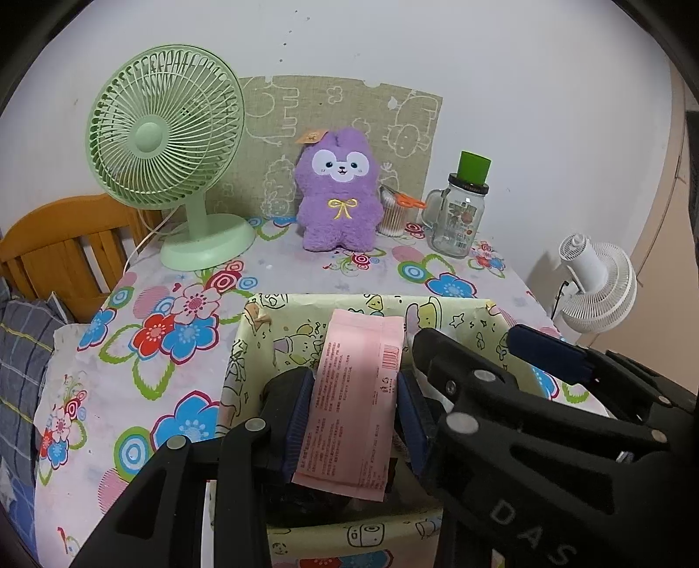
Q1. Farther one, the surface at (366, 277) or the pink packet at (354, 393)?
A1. The surface at (366, 277).

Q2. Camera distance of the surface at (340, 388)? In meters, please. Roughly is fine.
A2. 0.12 meters.

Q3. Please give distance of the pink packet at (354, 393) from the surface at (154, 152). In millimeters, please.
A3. 309 millimeters.

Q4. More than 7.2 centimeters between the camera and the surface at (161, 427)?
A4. Yep.

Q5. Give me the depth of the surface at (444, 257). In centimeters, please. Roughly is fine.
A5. 45 centimeters.

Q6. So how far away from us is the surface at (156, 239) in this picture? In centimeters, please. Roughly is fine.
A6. 41 centimeters.

